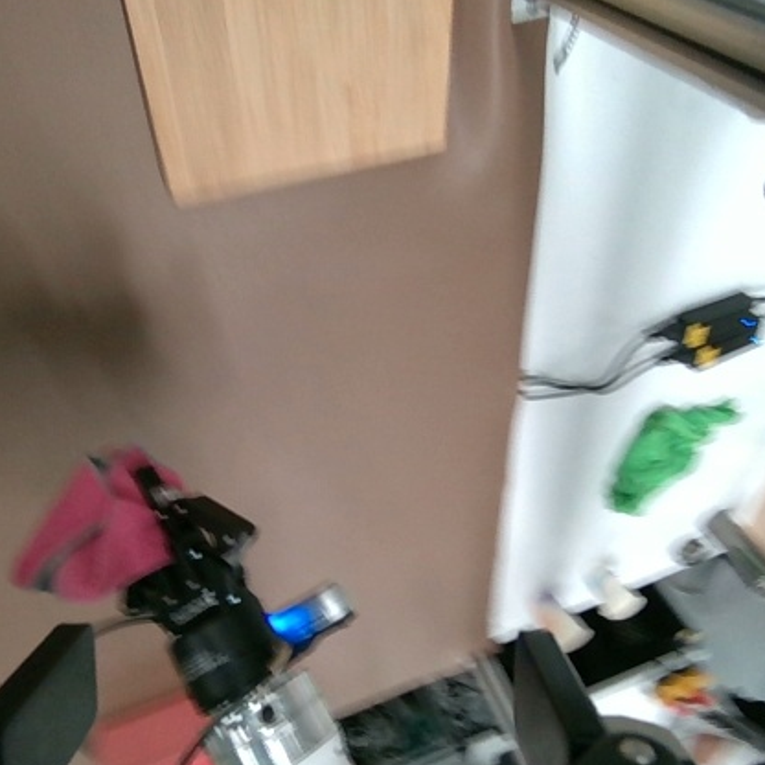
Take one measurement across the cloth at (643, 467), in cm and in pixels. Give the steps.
True size ≈ 20.5 cm
Edge pixels: (610, 503), (703, 406)
Apparent size = √((703 - 610)² + (503 - 406)²) = 134 px
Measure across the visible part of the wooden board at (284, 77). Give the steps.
True size ≈ 23.9 cm
Edge pixels: (142, 77), (447, 77)
Apparent size = 447 - 142 = 305 px
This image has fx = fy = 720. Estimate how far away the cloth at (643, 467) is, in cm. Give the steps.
Distance = focal length × true size / apparent size = 720 × 20.5 / 134 = 110.1 cm
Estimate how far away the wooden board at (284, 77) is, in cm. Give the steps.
Distance = focal length × true size / apparent size = 720 × 23.9 / 305 = 56.4 cm
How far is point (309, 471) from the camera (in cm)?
83.8
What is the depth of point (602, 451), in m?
1.06
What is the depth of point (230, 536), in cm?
46.9
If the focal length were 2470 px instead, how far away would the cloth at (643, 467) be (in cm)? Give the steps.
Distance = focal length × true size / apparent size = 2470 × 20.5 / 134 = 377.9 cm
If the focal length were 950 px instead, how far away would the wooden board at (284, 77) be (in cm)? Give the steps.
Distance = focal length × true size / apparent size = 950 × 23.9 / 305 = 74.4 cm
